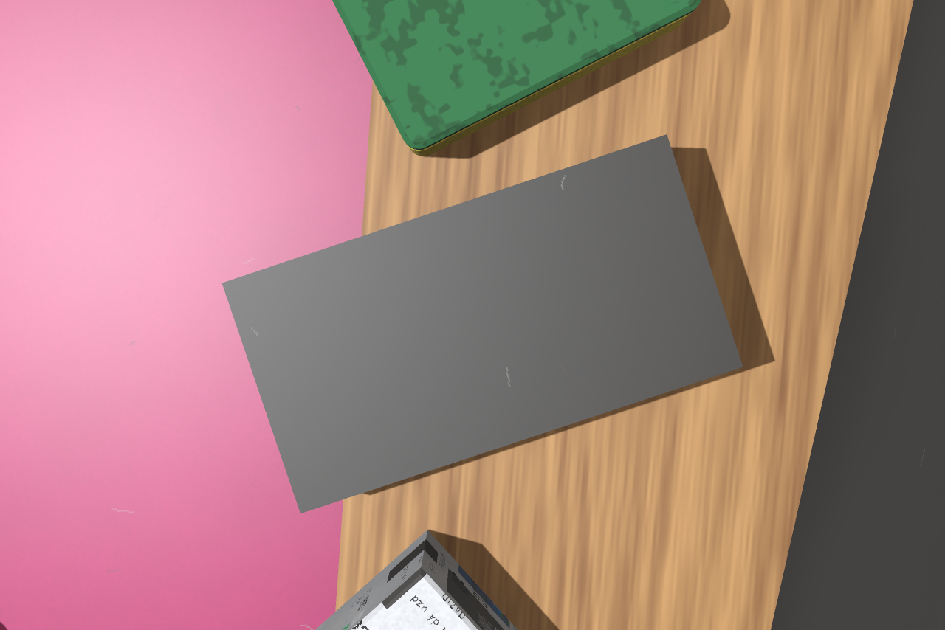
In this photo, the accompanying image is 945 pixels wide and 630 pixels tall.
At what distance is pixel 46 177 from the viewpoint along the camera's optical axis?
31.6 centimetres

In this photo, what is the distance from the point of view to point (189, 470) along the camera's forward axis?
1.047 ft

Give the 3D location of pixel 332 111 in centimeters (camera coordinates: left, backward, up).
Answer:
(2.7, -31.6, 3.9)

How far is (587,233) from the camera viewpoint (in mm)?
279

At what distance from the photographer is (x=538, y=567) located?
1.042 feet

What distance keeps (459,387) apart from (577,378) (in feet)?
0.066

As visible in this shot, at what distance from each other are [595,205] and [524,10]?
0.036 meters

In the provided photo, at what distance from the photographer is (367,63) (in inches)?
11.18

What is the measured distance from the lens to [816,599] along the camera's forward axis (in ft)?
0.946

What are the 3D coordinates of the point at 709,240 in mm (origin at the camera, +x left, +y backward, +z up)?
(-45, -314, 14)

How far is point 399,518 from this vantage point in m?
0.317

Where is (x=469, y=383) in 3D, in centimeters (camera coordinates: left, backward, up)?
(0.0, -28.0, -1.2)

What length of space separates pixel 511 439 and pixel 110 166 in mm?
98

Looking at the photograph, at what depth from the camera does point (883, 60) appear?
31.3 cm

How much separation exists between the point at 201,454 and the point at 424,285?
6.8cm

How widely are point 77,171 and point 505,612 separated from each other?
0.119m

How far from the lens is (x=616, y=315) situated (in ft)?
0.916

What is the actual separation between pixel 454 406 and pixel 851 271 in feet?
0.285

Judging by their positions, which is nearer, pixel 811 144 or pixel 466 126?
pixel 466 126

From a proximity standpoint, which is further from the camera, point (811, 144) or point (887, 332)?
point (811, 144)
